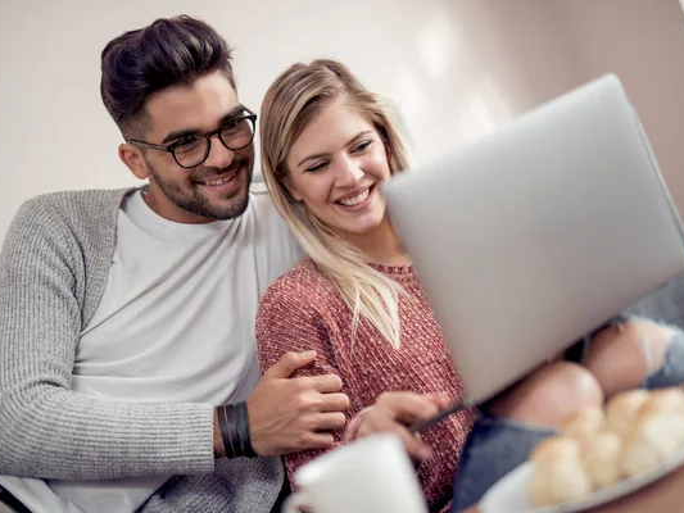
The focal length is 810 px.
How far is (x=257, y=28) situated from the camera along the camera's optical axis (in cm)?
267

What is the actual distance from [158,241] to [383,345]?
0.60 metres

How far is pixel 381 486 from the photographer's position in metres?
0.65

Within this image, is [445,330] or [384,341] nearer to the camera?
[445,330]

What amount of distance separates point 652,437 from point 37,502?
114 centimetres

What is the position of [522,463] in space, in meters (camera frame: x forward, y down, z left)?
(0.76, 0.19, -0.17)

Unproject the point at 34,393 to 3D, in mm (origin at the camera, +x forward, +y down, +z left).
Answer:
(1428, 242, 545)

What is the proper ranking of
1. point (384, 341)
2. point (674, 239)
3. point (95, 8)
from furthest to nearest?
point (95, 8) > point (384, 341) > point (674, 239)

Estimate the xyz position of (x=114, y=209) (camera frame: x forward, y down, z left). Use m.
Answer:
(1.75, -0.10, 0.49)

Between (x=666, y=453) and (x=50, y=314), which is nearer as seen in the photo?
(x=666, y=453)

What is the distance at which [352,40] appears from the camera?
9.49 ft

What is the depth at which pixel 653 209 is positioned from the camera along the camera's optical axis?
0.81 m

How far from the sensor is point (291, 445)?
4.33ft

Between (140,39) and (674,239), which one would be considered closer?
(674,239)

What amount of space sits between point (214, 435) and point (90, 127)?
120 cm

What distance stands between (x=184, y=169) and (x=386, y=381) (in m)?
0.66

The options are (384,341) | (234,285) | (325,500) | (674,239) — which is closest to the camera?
(325,500)

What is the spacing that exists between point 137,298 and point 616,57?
2105mm

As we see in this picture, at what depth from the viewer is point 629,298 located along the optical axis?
82cm

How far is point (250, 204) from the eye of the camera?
180 cm

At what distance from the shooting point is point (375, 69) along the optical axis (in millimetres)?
2929

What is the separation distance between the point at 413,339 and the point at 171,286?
0.55 metres

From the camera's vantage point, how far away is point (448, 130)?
3110mm
